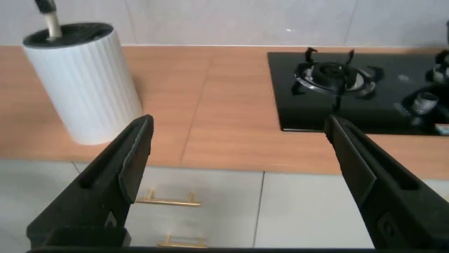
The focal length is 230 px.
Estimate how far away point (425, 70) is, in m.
0.66
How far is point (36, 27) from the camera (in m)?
0.90
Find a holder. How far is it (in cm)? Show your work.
Pixel: (83, 77)
Opposite edges: (50, 98), (124, 58)
Apparent size = √((124 − 50)² + (98 − 58)²) = 84 px
True size ≈ 14.2 cm
Distance from the camera = focal length × true size / apparent size = 230 × 14.2 / 84 = 38.9 cm
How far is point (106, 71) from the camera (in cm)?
40.7
